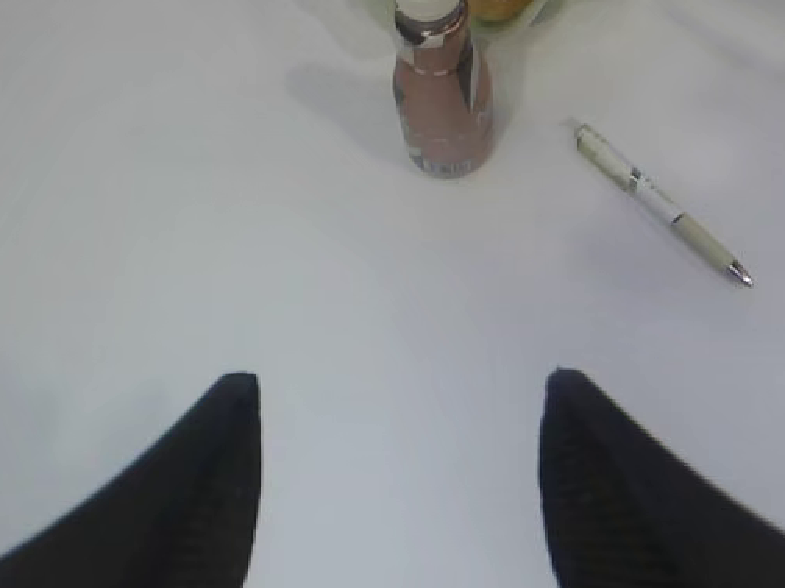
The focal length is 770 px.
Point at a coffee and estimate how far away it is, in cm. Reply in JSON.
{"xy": [439, 80], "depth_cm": 40.8}
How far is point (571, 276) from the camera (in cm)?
46.2
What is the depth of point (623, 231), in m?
0.468
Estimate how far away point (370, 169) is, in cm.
51.3
